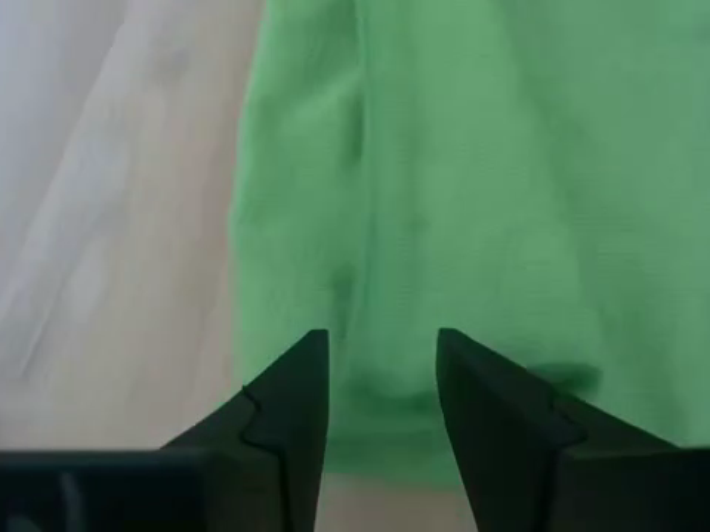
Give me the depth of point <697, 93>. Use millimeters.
161 mm
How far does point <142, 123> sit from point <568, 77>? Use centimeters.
18 cm
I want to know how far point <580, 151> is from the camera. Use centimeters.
16 cm
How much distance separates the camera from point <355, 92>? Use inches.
7 in
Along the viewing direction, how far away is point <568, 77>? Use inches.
7 in
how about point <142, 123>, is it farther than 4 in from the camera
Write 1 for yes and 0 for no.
1
